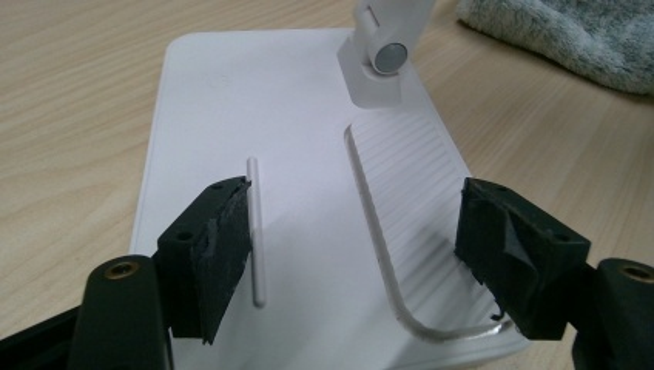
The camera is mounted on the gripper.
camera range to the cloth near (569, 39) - 8 inches
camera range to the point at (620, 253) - 5 inches
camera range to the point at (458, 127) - 7 inches
